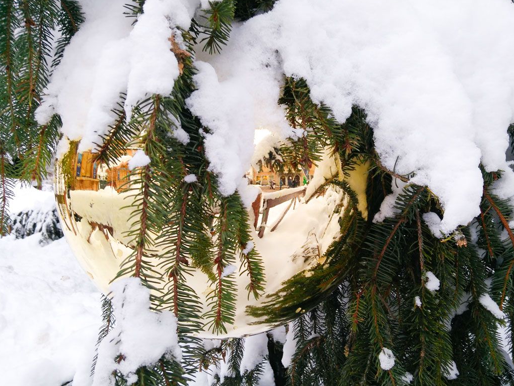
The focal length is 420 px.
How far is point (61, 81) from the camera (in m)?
0.359
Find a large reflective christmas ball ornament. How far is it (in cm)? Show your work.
Position in the image: (271, 218)
Edges: (59, 213), (336, 242)
Size in the image = √((336 − 59)² + (242 − 213)²) = 279 px
Actual size ≈ 25.2 cm
Depth = focal length × actual size ÷ size in the image = 420 × 25.2 ÷ 279 = 37.9 cm
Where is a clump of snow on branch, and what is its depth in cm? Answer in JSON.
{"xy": [134, 334], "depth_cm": 28.2}
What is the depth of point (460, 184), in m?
0.354
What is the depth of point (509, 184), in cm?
44.2
